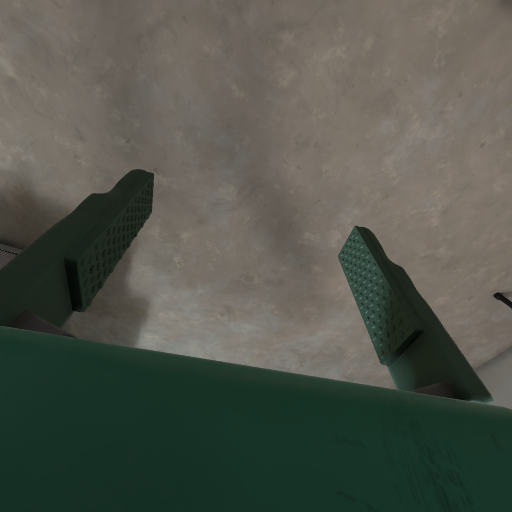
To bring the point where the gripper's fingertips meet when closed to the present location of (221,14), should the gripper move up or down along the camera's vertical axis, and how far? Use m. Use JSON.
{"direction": "up", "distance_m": 0.554}

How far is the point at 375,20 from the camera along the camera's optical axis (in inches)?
25.82

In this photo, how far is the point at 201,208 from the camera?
0.949m

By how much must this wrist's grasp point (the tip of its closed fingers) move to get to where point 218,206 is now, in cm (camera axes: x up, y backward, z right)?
(15.1, -79.9, -12.9)

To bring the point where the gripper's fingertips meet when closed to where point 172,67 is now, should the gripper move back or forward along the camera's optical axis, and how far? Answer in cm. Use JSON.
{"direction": "forward", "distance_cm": 56.7}

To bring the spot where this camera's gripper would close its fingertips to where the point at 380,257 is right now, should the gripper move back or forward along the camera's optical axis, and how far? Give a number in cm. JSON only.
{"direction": "back", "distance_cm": 2.1}

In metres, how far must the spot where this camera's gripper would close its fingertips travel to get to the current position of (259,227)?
0.852

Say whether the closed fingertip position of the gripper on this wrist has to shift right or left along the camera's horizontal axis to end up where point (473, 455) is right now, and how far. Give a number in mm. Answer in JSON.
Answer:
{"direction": "right", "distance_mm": 38}

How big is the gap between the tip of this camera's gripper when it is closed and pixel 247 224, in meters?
0.846

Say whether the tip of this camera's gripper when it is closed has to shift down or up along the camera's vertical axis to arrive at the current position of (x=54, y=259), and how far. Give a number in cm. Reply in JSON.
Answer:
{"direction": "down", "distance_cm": 2.0}

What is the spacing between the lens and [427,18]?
0.653m

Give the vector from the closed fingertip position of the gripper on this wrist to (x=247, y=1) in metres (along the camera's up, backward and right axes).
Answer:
(0.572, -0.492, -0.019)

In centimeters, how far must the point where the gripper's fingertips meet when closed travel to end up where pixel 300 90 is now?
74.4

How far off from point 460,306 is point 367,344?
0.446 meters

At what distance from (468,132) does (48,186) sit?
131.7 centimetres

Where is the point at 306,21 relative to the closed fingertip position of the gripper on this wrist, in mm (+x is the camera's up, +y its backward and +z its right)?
(543, -513, 122)

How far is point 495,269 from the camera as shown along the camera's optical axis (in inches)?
43.37

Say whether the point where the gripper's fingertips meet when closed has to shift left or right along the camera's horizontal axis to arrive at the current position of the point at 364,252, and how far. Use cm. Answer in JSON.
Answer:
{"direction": "right", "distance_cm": 5.3}

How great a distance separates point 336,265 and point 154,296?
78.5 centimetres

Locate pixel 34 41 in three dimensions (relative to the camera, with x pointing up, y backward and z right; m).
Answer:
(0.534, -0.682, -0.552)
